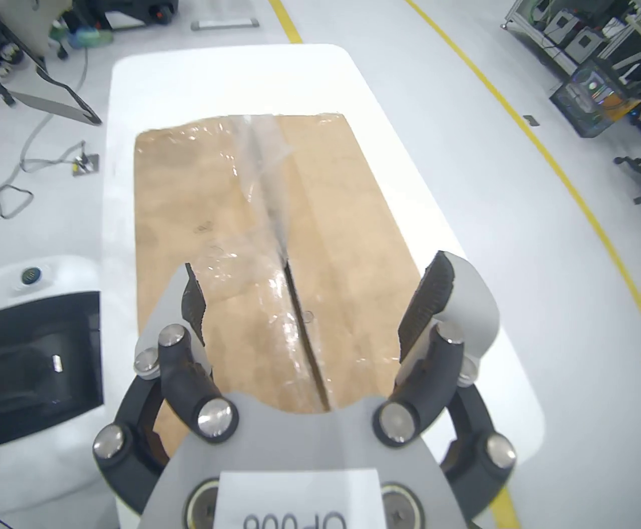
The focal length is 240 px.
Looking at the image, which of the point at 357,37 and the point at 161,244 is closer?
the point at 161,244

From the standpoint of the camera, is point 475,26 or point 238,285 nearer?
point 238,285

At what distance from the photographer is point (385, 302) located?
0.685ft

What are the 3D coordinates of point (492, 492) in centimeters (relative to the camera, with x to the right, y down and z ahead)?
(4.9, 6.1, 5.6)

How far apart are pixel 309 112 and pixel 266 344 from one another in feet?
1.681

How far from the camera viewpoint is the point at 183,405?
0.063m

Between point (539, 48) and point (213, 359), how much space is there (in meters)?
4.095

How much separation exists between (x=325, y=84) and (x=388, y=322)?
595 mm

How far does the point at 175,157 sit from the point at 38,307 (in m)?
0.673

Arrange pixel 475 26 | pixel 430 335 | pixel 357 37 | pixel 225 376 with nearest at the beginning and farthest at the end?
pixel 430 335 → pixel 225 376 → pixel 357 37 → pixel 475 26

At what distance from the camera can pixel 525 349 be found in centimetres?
103.2

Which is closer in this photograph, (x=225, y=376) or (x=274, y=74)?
(x=225, y=376)

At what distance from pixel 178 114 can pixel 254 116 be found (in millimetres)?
311

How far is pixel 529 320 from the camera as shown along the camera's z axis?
108.4cm

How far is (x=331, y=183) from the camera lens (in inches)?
9.86

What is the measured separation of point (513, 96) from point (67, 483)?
3116 mm

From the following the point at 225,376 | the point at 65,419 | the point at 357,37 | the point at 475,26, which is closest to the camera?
the point at 225,376

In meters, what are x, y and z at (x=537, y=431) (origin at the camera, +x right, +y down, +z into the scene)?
(0.359, 0.265, 0.330)

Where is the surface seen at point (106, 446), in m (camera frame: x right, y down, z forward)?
(-0.055, 0.051, 0.062)

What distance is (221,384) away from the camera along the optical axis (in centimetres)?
17.3

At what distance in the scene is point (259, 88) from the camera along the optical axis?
1.729 feet

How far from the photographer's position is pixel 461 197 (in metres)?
1.288

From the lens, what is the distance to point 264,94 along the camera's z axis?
522 mm
